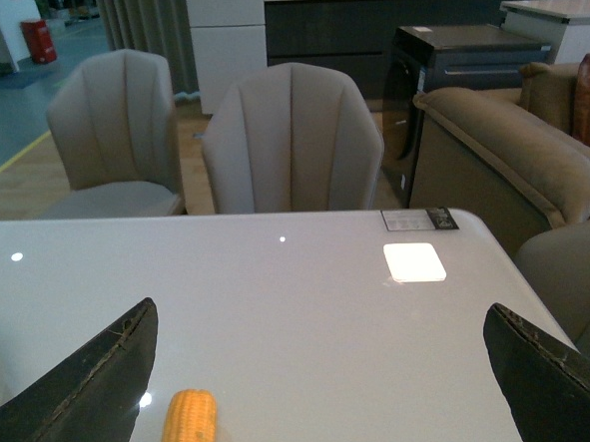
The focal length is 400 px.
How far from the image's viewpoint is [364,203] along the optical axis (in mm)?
1105

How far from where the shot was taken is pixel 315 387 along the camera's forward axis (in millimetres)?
479

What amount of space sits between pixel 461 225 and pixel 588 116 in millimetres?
1016

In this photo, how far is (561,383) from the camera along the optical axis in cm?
7.5

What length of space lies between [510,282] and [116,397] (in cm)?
68.9

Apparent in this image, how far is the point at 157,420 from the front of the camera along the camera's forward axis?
1.394 feet

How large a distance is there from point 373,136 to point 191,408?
0.825 meters

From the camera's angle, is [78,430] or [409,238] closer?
[78,430]

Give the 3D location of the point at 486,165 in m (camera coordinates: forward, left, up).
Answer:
(1.368, -0.656, 0.191)

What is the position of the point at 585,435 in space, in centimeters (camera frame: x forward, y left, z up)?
(7.1, -5.2, -3.8)

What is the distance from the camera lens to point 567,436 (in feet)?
0.246

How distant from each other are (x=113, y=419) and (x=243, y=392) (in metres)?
0.422

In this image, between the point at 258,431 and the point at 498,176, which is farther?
the point at 498,176

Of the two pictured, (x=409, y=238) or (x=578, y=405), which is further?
(x=409, y=238)

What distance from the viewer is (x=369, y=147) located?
1039 mm

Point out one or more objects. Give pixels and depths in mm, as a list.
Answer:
- sofa [507, 152]: 1251 mm

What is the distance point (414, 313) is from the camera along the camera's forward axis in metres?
0.588

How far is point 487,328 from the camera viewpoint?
101 millimetres
